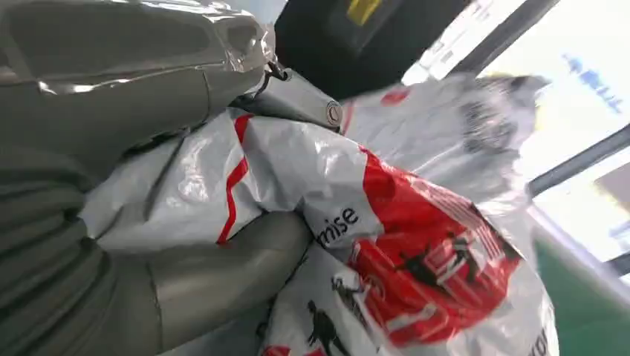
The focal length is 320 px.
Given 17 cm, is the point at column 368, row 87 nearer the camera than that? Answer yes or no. no
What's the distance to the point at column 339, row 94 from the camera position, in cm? 41.3 cm
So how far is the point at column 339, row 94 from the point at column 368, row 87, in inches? 1.5 in
